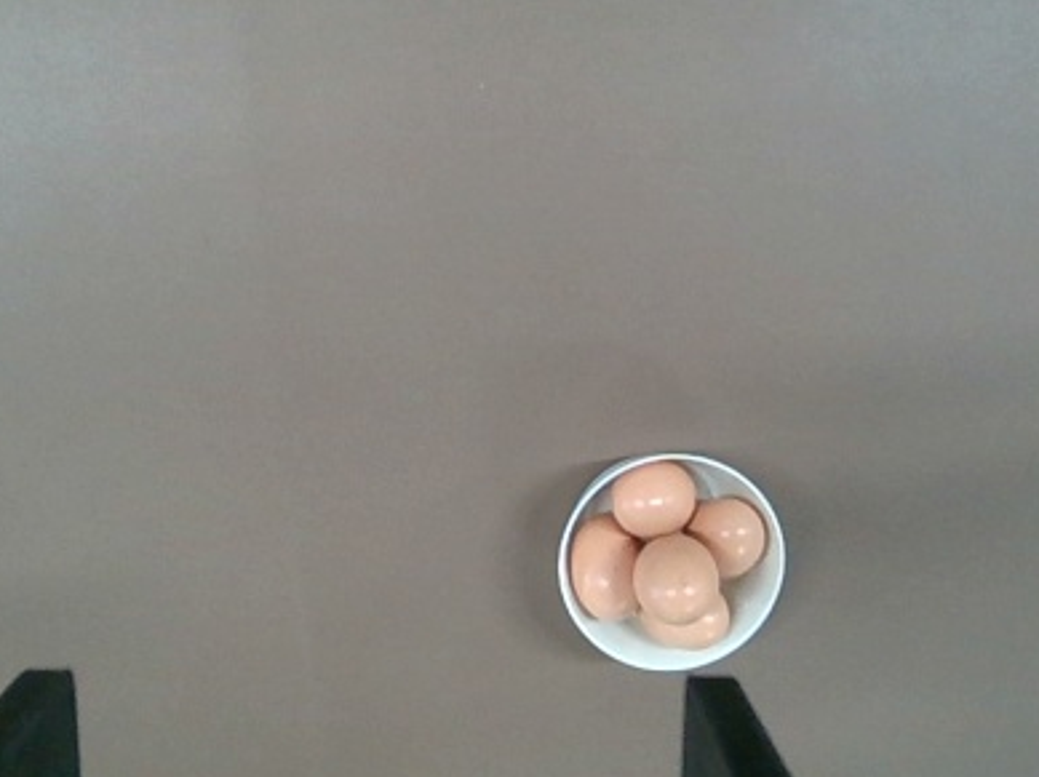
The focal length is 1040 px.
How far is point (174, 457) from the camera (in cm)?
57.5
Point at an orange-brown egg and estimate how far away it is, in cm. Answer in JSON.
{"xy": [602, 551], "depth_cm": 54.0}
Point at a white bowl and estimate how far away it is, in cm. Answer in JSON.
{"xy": [751, 596], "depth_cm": 55.1}
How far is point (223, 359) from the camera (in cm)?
56.8
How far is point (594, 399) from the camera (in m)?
0.573
